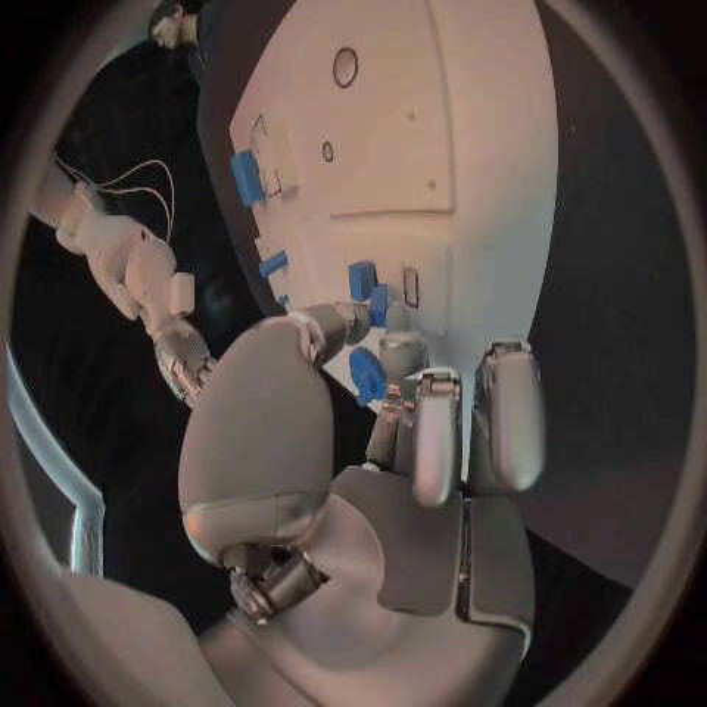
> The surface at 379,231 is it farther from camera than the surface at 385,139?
Yes.
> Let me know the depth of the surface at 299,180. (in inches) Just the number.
6.2
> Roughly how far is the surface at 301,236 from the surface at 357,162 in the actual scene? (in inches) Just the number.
4.5
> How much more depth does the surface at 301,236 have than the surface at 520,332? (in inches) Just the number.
4.3
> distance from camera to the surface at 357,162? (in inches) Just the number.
4.1
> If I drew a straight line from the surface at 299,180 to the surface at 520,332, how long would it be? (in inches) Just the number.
8.0
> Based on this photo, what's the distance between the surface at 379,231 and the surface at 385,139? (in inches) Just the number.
2.0
